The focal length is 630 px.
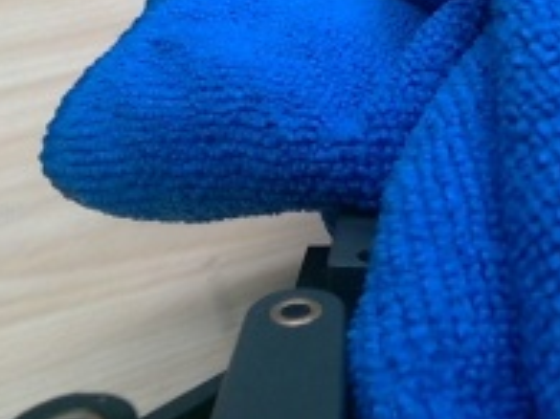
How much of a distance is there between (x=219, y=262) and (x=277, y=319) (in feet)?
0.486

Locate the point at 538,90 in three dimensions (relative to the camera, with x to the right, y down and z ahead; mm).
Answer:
(35, -16, 79)

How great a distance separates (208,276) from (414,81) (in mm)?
129

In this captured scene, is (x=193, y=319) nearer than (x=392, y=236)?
No

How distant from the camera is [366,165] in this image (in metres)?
0.108

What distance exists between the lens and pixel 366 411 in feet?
0.227

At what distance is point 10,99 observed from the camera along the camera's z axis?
0.948 feet

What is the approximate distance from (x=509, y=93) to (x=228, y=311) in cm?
14.5

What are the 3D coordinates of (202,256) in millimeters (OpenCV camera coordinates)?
(-25, 16, 226)

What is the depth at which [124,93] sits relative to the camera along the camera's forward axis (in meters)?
0.125

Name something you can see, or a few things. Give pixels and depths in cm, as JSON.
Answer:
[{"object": "cloth", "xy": [483, 251], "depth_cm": 7.7}]

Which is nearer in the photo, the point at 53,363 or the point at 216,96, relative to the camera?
the point at 216,96

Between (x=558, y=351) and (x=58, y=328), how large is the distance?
0.581ft

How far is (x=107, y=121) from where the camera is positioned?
12.3cm

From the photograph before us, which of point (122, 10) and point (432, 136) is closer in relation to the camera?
point (432, 136)

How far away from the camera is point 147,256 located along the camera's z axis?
228 millimetres

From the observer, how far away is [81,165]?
125 mm

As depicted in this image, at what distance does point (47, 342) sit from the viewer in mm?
210
